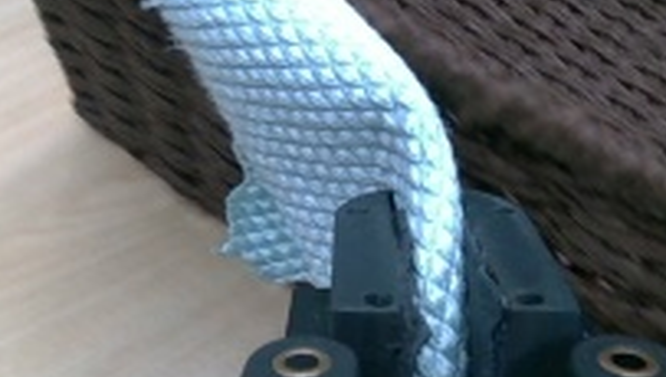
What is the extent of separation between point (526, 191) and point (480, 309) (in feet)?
0.226

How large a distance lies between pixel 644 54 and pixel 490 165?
0.554 ft

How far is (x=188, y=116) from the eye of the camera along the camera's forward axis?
0.210 metres

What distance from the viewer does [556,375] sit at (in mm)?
74

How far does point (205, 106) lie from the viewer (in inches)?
7.82

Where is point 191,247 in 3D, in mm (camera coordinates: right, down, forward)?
(-46, 20, 237)

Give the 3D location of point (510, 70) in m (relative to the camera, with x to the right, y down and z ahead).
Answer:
(0.069, -0.046, 0.276)

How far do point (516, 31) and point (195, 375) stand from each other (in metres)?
0.183

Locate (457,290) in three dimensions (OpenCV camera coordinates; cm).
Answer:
(1.6, 1.3, 8.8)

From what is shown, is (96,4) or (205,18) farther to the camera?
(96,4)

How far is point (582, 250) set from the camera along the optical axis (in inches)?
5.78

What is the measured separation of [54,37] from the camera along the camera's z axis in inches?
9.47

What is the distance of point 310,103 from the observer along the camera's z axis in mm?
107

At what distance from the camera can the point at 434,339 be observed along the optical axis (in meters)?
0.085

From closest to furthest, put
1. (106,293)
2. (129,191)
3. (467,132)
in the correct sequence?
(467,132) < (106,293) < (129,191)

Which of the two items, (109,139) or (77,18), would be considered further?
(109,139)

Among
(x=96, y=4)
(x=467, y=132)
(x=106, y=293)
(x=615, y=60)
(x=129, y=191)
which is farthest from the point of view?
(x=615, y=60)

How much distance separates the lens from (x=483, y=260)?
84 millimetres

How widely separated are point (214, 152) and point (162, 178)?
0.163 ft

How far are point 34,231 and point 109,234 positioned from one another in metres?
0.026

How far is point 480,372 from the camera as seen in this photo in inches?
3.20

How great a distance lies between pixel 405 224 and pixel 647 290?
0.073 metres
